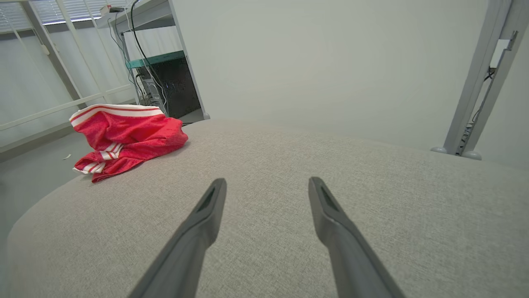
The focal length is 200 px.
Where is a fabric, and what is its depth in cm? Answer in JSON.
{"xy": [129, 130], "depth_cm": 36.7}
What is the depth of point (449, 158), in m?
0.280
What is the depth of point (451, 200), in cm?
20.6
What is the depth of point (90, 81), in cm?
184.4
